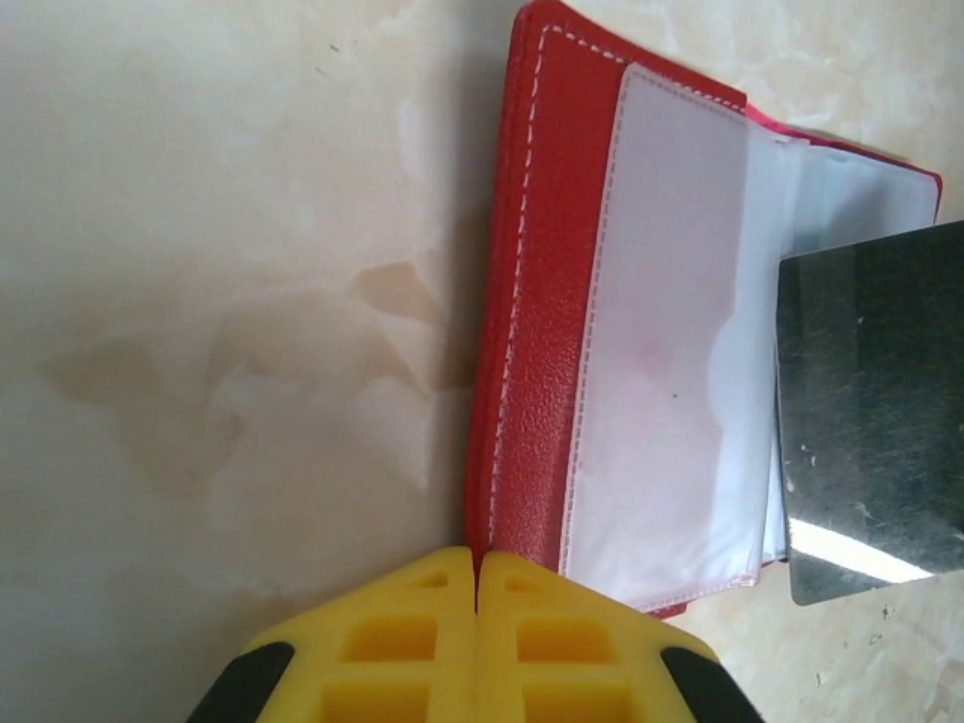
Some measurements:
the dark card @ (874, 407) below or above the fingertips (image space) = Above.
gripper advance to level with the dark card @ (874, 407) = 4 centimeters.
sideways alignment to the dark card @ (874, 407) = 8 centimeters right.
